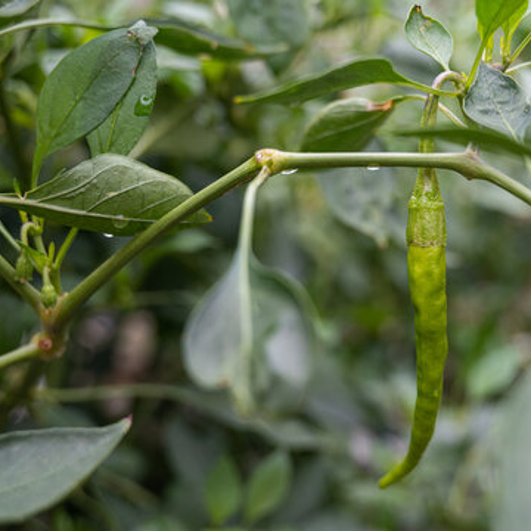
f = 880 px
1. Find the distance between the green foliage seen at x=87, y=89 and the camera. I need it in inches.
~10.6 in
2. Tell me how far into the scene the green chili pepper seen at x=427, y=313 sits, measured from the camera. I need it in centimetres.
~26.0 cm
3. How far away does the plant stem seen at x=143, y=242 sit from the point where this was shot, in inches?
~10.2 in
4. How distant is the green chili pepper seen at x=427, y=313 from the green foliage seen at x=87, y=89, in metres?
~0.123 m
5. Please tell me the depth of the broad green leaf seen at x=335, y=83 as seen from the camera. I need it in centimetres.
~27.5 cm
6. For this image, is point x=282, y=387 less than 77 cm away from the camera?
yes
